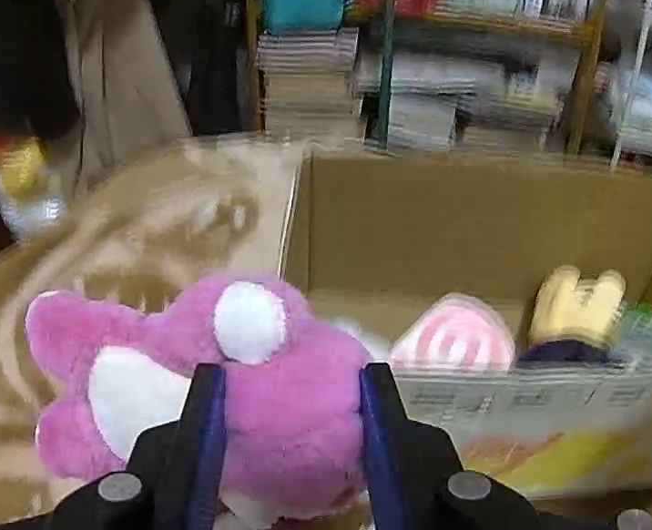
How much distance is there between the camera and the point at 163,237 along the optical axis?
0.441 metres

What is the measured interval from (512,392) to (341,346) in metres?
0.096

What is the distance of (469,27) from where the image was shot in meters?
1.025

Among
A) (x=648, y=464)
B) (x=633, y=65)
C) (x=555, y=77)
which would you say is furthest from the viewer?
(x=555, y=77)

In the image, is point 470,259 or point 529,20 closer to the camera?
point 470,259

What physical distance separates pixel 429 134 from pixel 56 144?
75.3 centimetres

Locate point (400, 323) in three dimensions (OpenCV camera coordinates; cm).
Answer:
(4.7, 3.7, 35.1)

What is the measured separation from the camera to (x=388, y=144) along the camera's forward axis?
44.91 inches

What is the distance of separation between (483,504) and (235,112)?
117.1 centimetres

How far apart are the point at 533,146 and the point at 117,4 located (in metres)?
0.892

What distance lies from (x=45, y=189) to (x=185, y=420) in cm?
109.7

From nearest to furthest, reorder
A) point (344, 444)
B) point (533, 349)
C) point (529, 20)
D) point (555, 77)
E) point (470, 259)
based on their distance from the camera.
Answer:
point (344, 444), point (533, 349), point (470, 259), point (529, 20), point (555, 77)

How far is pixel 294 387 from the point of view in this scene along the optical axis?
114 mm

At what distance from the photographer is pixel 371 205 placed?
1.031 feet

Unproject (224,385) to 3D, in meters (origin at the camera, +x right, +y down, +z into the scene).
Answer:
(-0.021, 0.025, 0.114)

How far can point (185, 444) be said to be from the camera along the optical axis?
0.292 feet

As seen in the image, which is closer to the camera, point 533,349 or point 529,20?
point 533,349

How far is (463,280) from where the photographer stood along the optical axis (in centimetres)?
34.9

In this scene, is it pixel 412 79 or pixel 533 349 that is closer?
pixel 533 349

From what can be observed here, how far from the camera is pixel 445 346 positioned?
264mm

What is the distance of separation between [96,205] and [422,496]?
493 millimetres

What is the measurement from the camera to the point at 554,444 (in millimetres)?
220

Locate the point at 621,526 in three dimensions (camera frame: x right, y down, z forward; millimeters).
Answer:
(44, 39, 68)
